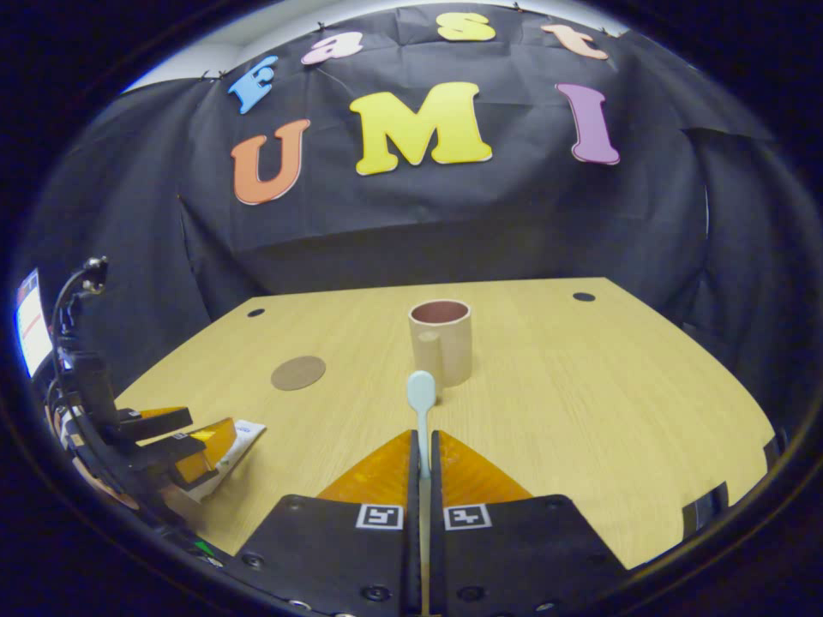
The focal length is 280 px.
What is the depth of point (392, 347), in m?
0.468
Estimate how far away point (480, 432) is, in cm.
28.0
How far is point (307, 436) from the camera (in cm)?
29.7
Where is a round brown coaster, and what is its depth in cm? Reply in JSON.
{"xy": [297, 374], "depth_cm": 42.1}
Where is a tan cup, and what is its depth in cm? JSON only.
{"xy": [439, 315], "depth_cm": 38.0}
